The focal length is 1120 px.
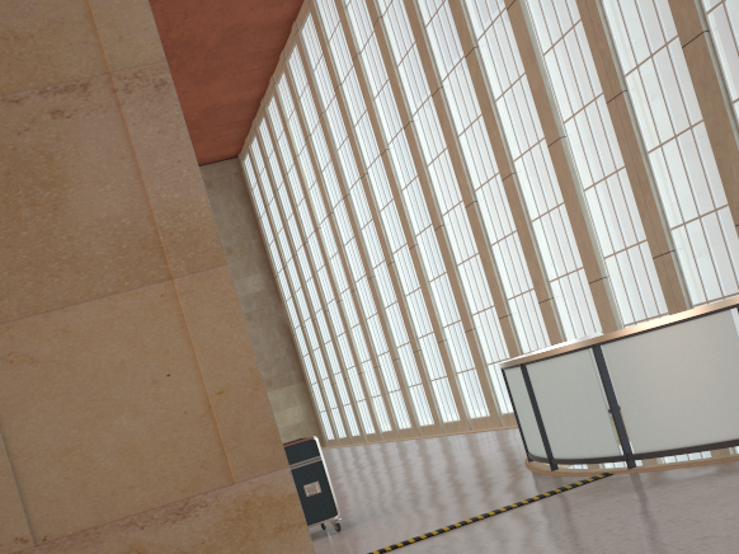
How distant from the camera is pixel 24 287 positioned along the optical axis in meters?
10.7

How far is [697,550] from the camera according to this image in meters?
8.50

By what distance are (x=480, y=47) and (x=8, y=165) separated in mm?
21506

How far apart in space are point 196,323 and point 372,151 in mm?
31710

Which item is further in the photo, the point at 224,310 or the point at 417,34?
the point at 417,34

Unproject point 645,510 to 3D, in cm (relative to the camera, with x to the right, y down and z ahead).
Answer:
(275, 231, 1096)

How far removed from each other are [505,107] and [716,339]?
60.0 feet

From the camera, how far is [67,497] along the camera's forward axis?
10.4 meters

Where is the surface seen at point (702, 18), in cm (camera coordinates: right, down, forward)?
(606, -467, 2086)

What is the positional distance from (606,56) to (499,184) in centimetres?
786

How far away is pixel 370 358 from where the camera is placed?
5043 cm

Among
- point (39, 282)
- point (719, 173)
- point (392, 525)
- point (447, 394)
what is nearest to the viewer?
point (39, 282)

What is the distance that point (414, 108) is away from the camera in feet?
121

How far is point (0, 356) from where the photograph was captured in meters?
10.5

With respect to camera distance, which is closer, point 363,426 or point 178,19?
point 178,19

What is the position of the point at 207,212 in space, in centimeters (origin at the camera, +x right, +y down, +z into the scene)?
(-158, -61, 1115)

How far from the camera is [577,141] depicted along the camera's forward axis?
26781mm

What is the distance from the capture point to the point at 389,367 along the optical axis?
157 ft

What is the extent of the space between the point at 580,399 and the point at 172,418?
626 centimetres

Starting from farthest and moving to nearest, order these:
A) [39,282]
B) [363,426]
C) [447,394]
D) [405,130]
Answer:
[363,426]
[447,394]
[405,130]
[39,282]

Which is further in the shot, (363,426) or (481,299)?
(363,426)

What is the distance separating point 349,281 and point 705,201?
28.6m

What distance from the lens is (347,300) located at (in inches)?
2037
